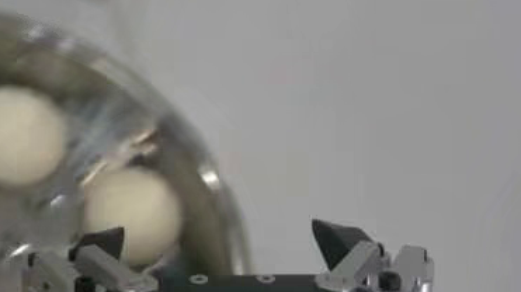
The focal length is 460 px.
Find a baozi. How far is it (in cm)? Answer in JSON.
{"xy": [10, 135], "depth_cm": 31.4}
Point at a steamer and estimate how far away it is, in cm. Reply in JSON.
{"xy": [211, 198], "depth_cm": 36.1}
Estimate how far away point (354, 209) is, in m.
0.49
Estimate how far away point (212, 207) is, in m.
0.36
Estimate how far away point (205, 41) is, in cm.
68.2
